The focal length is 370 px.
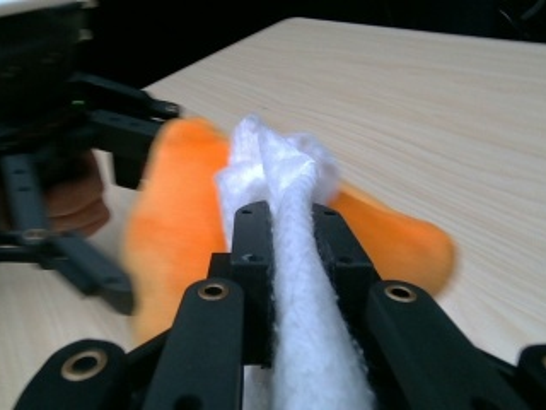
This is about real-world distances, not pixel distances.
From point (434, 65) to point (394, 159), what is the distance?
7.33 inches

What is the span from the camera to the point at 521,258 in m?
0.232

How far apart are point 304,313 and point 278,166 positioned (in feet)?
0.231

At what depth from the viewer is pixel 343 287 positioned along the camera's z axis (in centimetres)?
7.8

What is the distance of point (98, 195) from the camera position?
21.4cm

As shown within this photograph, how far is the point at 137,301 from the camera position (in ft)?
0.401

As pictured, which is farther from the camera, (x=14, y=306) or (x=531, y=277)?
(x=14, y=306)

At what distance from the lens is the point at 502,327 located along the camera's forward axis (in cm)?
20.3

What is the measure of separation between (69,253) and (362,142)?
0.277 metres

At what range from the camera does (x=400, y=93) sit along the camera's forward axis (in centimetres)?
40.6

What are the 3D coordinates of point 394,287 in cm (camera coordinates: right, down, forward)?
(2.3, 1.6, 7.2)

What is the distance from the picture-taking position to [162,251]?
0.124 metres

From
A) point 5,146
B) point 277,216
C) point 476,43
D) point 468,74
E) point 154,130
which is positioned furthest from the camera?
point 476,43

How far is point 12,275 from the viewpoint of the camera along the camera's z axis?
29.5 cm

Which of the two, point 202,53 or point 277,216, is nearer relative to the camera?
point 277,216

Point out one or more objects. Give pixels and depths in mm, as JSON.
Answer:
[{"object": "wipe", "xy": [282, 171], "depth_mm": 129}, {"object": "plush toy", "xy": [178, 195], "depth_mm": 143}]

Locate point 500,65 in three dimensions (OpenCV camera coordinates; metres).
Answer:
(0.241, -0.148, 0.409)

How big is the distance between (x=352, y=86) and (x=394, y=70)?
56 millimetres
